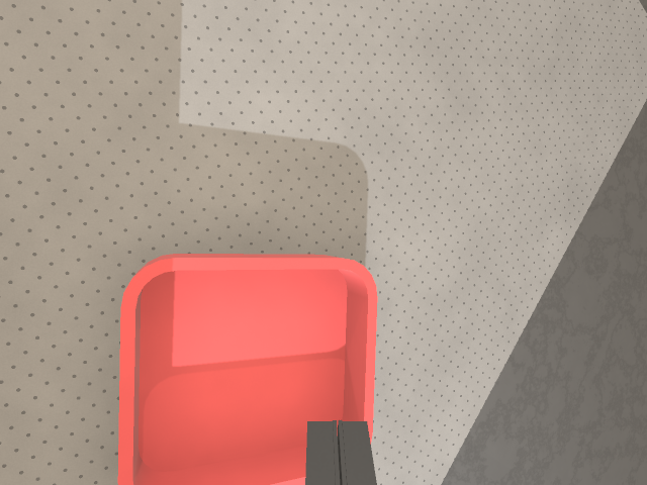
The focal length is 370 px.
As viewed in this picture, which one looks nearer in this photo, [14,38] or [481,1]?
[14,38]

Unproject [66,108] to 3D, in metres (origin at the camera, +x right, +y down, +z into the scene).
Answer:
(-0.135, -0.070, 0.196)

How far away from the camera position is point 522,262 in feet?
1.056

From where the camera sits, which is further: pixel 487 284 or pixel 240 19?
pixel 487 284

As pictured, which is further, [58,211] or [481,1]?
[481,1]

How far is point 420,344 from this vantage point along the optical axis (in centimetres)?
28.6

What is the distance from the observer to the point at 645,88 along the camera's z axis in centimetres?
37.6

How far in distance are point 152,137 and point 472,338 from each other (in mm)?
274

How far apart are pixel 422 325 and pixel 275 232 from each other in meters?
0.135

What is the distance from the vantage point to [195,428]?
224mm

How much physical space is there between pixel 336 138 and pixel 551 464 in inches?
59.07

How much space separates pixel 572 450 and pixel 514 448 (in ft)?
0.933

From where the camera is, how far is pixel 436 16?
280 millimetres

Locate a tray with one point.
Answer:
(241, 365)

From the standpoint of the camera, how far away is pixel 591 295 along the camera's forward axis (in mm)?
1303

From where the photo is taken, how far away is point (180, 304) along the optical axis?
0.715ft

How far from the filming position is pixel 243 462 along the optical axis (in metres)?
0.231

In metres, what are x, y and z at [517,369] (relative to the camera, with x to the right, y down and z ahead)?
(0.612, 0.401, 1.184)
